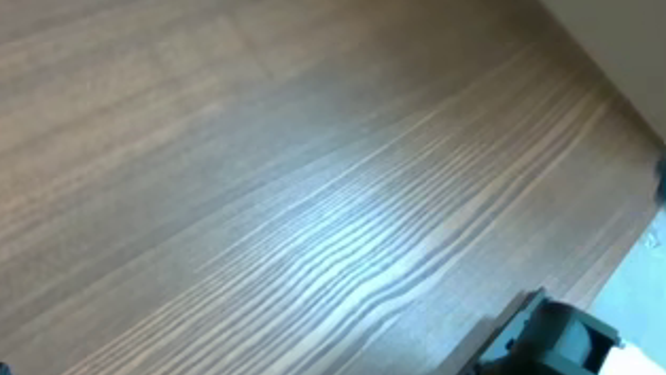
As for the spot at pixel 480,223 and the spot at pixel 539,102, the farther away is the spot at pixel 539,102.
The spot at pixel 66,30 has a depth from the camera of 65.9 cm.
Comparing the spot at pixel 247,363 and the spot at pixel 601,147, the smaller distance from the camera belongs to the spot at pixel 247,363.
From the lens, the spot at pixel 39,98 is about 61.9 cm away.
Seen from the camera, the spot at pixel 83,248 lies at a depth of 58.0 cm.
